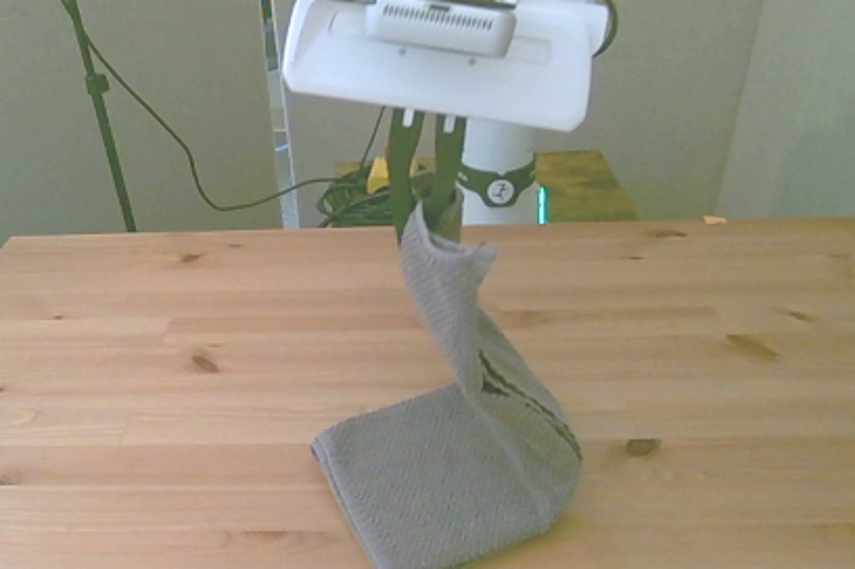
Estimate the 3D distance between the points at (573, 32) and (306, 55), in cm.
17.0
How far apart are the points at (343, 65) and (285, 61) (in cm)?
3.9
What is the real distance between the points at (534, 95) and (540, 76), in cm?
1.2
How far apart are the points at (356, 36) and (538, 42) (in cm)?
11.5
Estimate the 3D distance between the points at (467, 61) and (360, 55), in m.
0.069
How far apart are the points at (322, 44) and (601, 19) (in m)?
0.177
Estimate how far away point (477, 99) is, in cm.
52.1
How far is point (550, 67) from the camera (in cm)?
51.0
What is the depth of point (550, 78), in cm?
51.2
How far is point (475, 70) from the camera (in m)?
0.516
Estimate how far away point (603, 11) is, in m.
0.511
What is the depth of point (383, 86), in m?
0.527
